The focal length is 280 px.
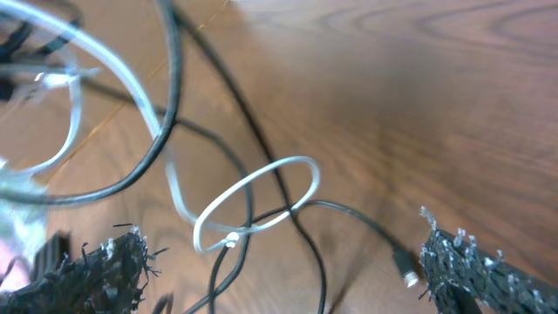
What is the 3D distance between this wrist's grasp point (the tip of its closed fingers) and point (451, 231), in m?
0.196

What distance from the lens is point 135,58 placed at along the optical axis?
0.835m

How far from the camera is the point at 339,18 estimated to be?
507 mm

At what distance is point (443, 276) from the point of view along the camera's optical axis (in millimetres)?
78

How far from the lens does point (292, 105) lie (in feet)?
1.406

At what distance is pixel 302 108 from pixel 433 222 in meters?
0.237

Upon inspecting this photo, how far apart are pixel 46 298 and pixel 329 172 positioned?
0.285 m

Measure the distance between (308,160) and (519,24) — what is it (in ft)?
0.901

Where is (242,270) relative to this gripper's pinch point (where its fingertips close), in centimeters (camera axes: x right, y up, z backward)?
(-3.6, -9.1, -21.2)

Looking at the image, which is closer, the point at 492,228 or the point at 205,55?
the point at 492,228

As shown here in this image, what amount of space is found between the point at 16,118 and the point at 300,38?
0.758 m

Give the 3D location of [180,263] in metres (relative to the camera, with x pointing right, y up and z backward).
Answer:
(-0.122, -0.138, -0.360)

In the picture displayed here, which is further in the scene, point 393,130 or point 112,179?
point 112,179

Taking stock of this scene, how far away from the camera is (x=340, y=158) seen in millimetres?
327

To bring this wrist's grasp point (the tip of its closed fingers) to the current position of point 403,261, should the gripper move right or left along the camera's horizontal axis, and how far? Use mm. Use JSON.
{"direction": "right", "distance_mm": 105}

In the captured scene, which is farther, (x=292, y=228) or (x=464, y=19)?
(x=464, y=19)

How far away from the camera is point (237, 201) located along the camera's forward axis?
372 mm

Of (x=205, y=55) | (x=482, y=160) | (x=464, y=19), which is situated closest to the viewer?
(x=482, y=160)

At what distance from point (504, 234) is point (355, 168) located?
0.451 feet

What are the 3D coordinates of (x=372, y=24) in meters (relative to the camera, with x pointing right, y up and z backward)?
(0.153, 0.207, -0.445)

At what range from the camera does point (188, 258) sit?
35.8 cm

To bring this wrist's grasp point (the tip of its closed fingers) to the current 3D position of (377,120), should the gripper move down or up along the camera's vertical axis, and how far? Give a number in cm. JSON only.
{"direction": "up", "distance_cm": 7.6}

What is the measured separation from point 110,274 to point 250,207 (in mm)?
278

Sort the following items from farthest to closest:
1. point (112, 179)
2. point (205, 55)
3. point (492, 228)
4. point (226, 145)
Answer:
point (205, 55) → point (112, 179) → point (226, 145) → point (492, 228)

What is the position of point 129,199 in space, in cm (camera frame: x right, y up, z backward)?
(-27.0, -8.1, -51.8)

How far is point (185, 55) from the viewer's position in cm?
83.4

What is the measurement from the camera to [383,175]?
0.287 metres
